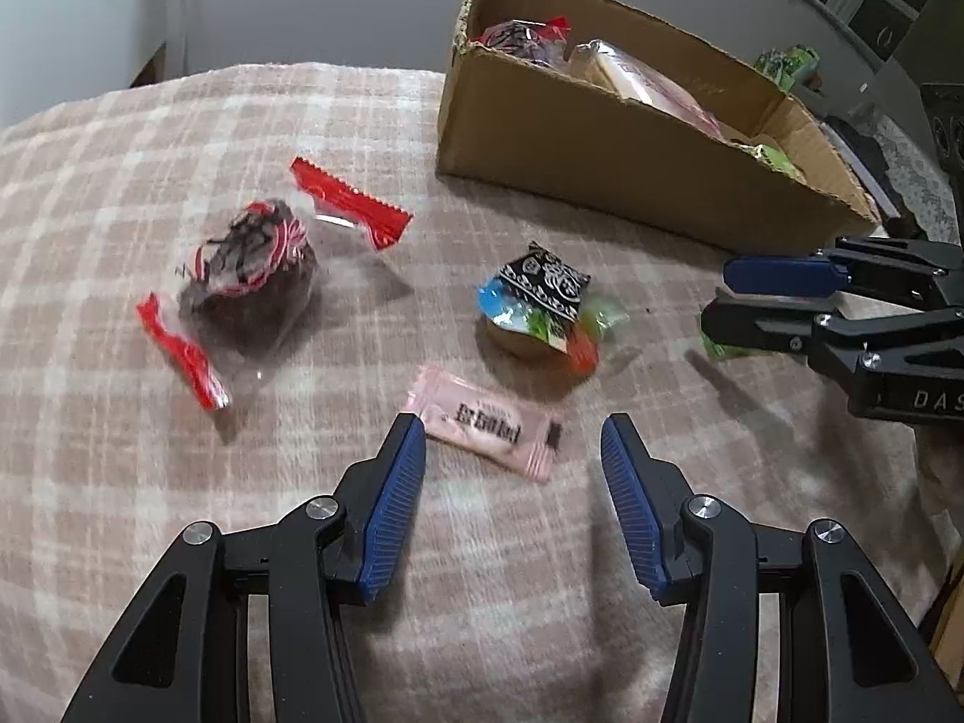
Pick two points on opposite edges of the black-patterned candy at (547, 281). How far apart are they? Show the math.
True span ≈ 2.7 cm
Opposite edges: (513, 260), (581, 303)
Span in the image = √((581 − 513)² + (303 − 260)²) = 80 px
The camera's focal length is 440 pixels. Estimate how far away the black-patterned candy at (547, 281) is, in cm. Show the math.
Distance from the camera = focal length × true span / span in the image = 440 × 2.7 / 80 = 14.8 cm
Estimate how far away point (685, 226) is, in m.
0.207
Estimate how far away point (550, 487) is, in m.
0.126
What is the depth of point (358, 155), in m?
0.179
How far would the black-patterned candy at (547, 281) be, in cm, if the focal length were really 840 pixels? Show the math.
Distance from the camera = focal length × true span / span in the image = 840 × 2.7 / 80 = 28.4 cm
